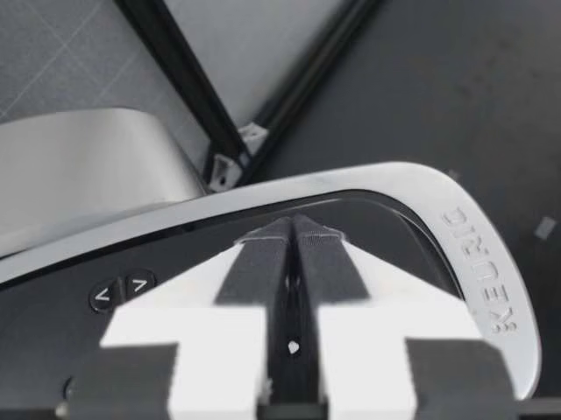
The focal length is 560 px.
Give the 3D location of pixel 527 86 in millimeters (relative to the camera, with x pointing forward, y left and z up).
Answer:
(495, -203, 108)

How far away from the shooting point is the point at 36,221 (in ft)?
0.65

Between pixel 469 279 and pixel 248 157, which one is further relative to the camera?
pixel 248 157

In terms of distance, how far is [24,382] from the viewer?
167mm

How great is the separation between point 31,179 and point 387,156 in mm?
344

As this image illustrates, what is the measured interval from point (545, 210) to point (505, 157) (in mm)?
56

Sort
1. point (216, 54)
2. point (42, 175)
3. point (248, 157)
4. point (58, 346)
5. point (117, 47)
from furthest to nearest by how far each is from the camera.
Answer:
point (248, 157) → point (216, 54) → point (117, 47) → point (42, 175) → point (58, 346)

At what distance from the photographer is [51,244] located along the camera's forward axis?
18.7cm

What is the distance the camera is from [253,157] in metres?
0.51

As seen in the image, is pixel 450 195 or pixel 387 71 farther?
pixel 387 71

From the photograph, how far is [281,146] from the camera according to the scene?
52.3 centimetres

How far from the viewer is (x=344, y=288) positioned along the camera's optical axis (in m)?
0.08

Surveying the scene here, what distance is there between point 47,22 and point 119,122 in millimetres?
110

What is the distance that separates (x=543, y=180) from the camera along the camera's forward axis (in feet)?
1.52

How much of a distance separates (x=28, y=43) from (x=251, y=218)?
0.19 meters

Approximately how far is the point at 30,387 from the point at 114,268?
4.2 cm

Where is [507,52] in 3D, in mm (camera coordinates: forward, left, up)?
(509, -191, 141)

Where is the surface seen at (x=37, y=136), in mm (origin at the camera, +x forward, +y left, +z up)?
(219, 102, 28)

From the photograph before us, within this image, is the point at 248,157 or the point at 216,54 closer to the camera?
the point at 216,54

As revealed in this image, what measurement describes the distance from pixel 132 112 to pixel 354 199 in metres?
0.10

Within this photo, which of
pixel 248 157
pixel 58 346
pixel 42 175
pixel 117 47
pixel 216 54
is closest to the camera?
pixel 58 346

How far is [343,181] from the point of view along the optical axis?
7.46 inches

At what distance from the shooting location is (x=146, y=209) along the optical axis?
195 millimetres
